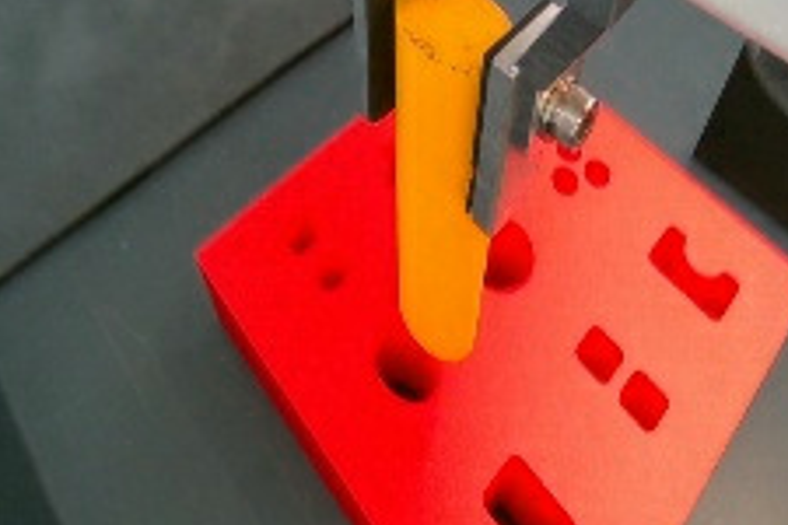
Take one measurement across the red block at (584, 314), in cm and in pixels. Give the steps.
True size ~ 23.2 cm
Edge pixels: (347, 506), (721, 204)
Size in the image = sqrt((721 - 347)**2 + (506 - 204)**2) = 481 px
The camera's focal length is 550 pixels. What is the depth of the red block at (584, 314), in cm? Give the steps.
Distance from the camera = focal length * true size / size in the image = 550 * 23.2 / 481 = 26.5 cm
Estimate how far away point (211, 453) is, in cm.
28.4
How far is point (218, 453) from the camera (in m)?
0.284
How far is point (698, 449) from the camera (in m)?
0.238
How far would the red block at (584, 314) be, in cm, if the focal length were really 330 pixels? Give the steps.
Distance from the camera = focal length * true size / size in the image = 330 * 23.2 / 481 = 15.9 cm
